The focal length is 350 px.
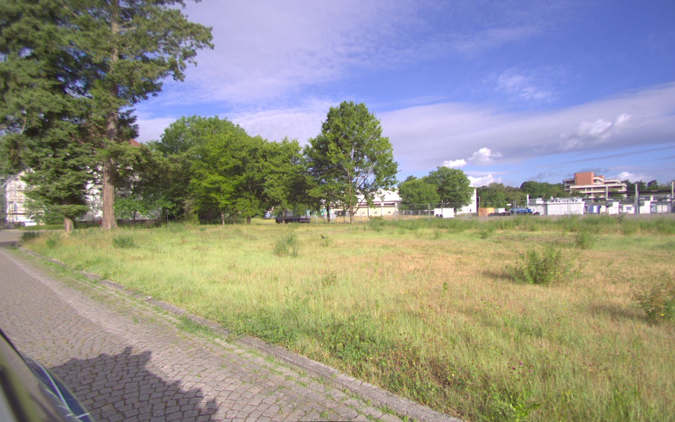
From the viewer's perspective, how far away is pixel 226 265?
30.6 ft

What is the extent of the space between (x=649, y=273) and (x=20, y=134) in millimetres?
42182

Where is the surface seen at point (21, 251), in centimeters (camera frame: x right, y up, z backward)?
(-1640, -212, -1853)

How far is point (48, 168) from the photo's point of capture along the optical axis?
2532 centimetres

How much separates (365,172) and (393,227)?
27.2 feet

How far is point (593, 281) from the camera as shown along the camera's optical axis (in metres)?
6.85

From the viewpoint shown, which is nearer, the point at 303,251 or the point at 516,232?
the point at 303,251

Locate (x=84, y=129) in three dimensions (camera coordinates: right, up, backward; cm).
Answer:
(-1973, 620, -2797)

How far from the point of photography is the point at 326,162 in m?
34.5

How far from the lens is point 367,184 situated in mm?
33331

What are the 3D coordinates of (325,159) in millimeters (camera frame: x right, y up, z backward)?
(-576, 4219, -30431)

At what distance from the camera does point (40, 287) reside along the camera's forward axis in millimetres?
7895

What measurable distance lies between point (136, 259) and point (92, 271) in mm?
1983

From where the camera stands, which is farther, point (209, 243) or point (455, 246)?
point (209, 243)

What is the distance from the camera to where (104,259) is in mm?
10444

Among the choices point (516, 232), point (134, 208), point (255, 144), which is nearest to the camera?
point (516, 232)

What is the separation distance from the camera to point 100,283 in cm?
830

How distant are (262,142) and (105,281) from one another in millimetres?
36343

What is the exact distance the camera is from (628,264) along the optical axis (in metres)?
8.65

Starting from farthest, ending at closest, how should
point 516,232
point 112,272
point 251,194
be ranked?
point 251,194, point 516,232, point 112,272

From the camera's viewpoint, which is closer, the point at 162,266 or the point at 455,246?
the point at 162,266

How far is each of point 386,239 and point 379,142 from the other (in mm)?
15730

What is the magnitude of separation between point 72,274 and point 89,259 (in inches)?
53.8
